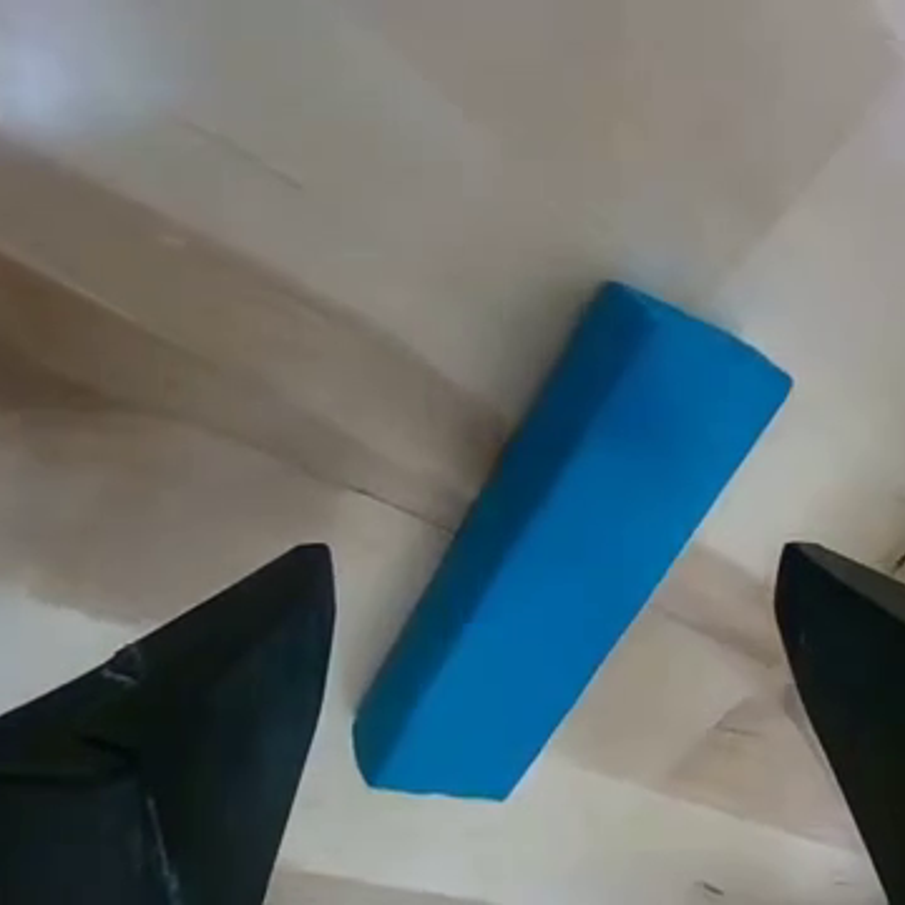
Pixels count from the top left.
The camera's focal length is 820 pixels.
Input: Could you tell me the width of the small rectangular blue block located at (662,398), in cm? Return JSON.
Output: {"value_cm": 3.2}
